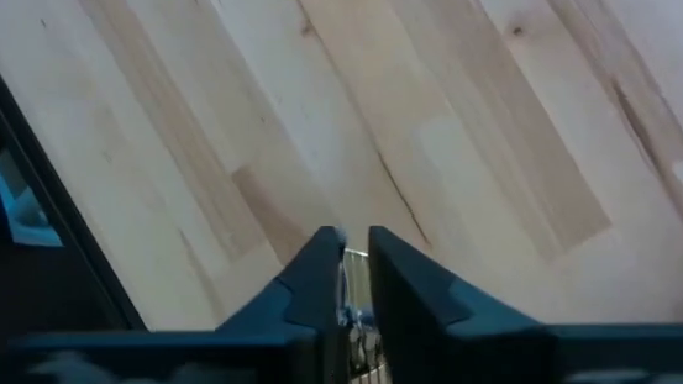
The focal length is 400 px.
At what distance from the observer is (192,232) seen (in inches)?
9.72

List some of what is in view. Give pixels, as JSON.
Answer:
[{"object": "mesh cup", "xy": [356, 317]}]

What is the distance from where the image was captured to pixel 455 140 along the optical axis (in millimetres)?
237

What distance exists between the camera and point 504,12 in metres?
0.231

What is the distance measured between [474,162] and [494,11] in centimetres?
8.7

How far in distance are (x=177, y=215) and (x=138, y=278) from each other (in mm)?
48

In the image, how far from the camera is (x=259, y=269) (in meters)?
0.247

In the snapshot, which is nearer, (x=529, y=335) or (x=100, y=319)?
(x=529, y=335)

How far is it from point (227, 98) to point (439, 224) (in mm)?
147

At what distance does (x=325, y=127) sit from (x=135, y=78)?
0.122m

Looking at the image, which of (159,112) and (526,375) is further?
(159,112)

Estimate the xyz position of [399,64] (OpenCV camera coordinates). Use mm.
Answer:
(34, -74, 235)

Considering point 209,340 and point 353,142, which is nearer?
point 209,340

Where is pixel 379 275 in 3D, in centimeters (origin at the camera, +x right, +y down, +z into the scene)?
(0.9, 1.9, 9.4)

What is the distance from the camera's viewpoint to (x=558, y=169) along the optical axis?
237 mm

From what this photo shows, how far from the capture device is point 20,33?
24.0cm

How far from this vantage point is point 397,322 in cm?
8.5

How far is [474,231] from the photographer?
0.241m
